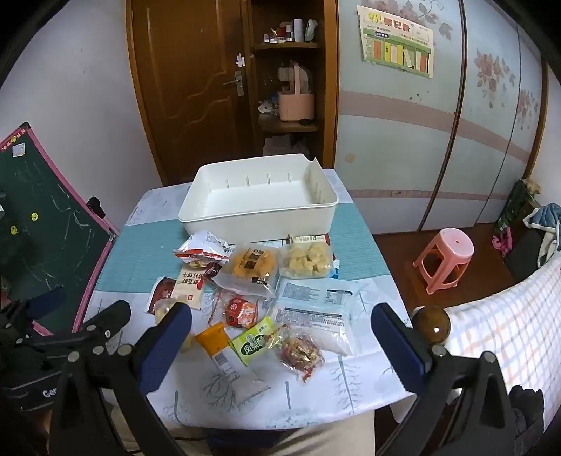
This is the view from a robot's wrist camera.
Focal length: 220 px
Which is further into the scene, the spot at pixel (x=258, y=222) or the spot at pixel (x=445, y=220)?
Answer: The spot at pixel (x=445, y=220)
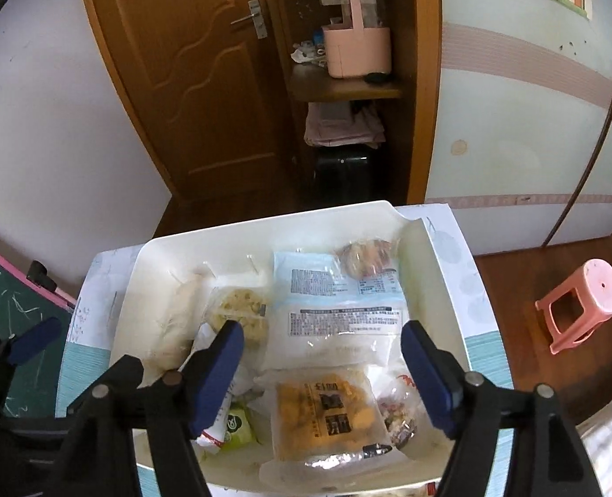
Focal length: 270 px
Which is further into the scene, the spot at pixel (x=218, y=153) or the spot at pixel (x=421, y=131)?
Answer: The spot at pixel (x=218, y=153)
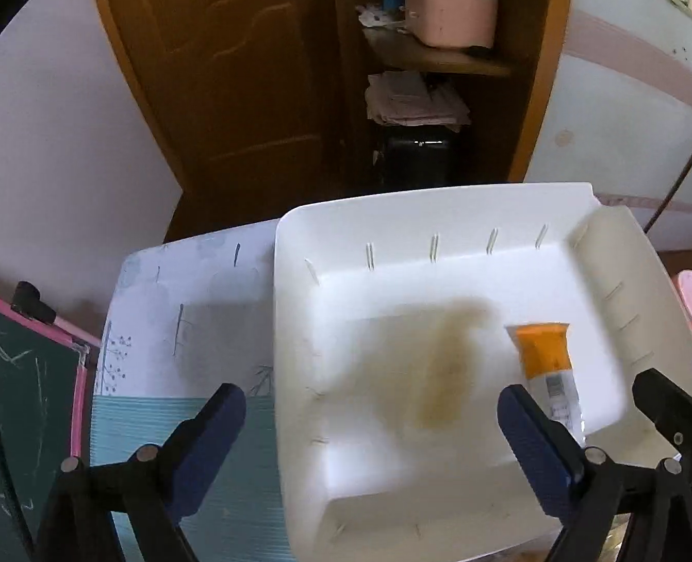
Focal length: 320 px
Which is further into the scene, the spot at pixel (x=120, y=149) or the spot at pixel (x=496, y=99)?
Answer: The spot at pixel (x=120, y=149)
